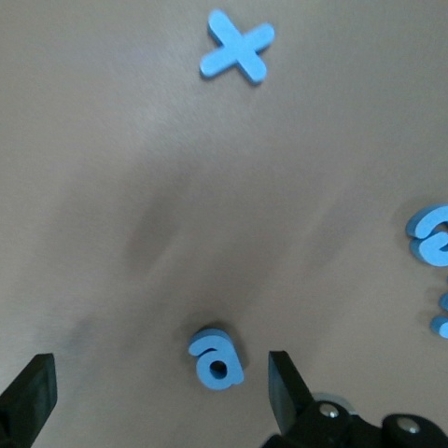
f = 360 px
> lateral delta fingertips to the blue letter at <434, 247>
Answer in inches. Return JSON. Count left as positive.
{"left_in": -5.5}
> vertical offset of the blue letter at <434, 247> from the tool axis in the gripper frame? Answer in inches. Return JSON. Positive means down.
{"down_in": -1.8}
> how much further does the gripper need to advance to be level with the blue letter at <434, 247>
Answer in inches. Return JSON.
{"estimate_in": 1.0}
